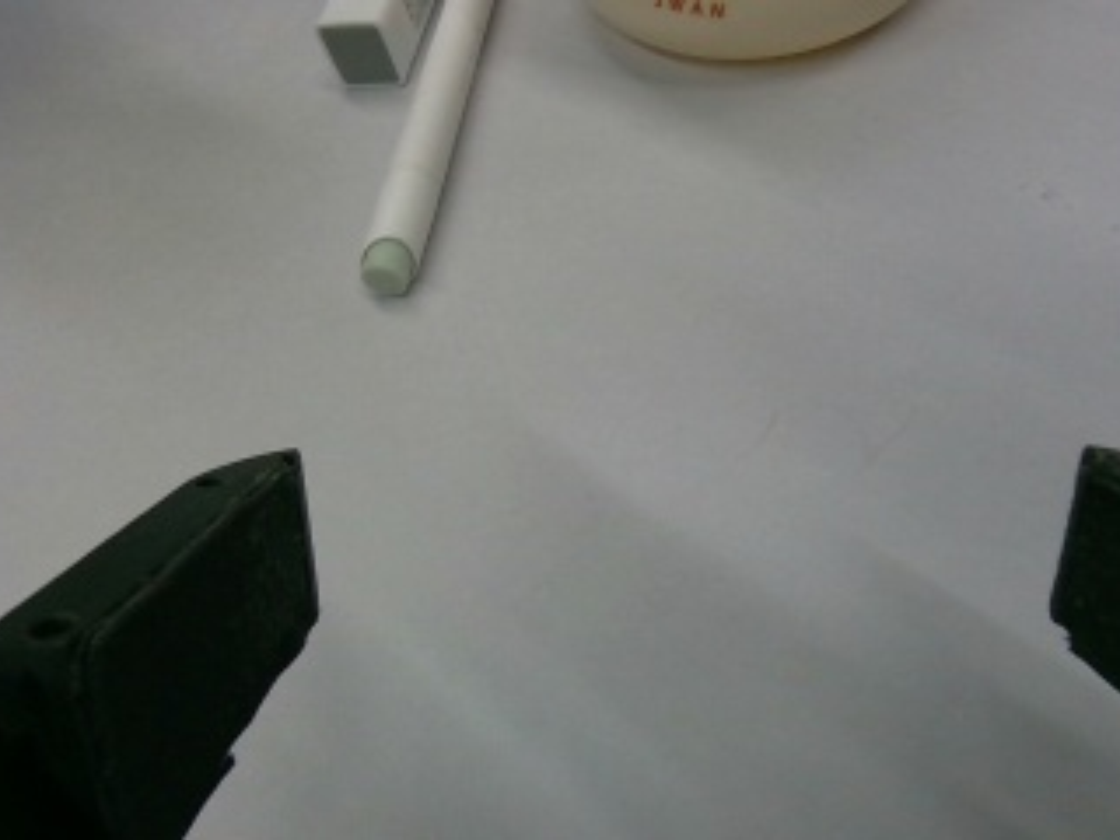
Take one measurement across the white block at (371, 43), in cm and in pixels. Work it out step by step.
True size ≈ 2.5 cm
Opposite edges: (323, 43), (418, 43)
Size in the image = 418 − 323 = 95 px
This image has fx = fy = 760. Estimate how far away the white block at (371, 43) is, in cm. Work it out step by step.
Depth = focal length × true size / size in the image = 760 × 2.5 / 95 = 20.0 cm
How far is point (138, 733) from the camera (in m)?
0.060
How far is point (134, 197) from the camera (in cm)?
20.0
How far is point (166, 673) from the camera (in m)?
0.064
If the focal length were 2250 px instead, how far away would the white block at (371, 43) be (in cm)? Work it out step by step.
Depth = focal length × true size / size in the image = 2250 × 2.5 / 95 = 59.2 cm
